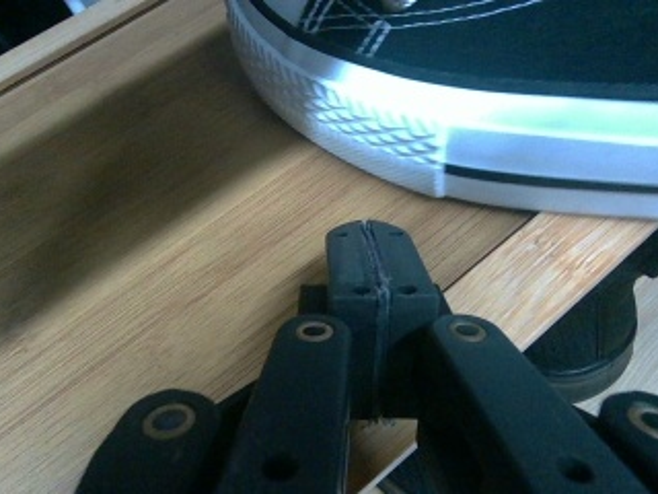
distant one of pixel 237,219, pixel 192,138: Pixel 192,138
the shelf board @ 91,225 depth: 14.0 cm
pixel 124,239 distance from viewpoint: 13.4 cm
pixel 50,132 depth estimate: 16.7 cm
